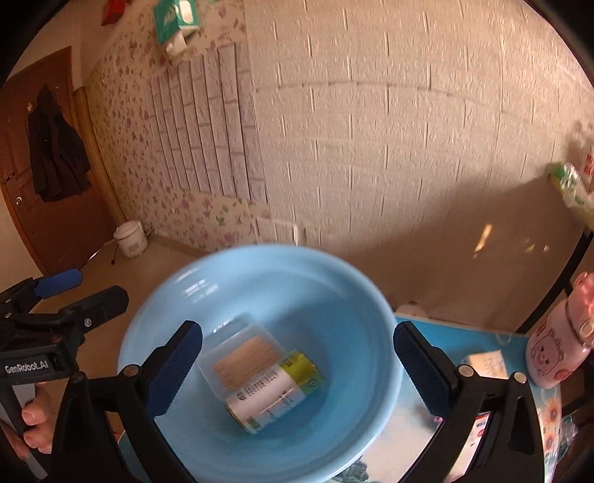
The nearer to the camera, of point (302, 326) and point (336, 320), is point (336, 320).
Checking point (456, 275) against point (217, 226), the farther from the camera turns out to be point (217, 226).
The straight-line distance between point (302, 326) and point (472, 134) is 23 inches.
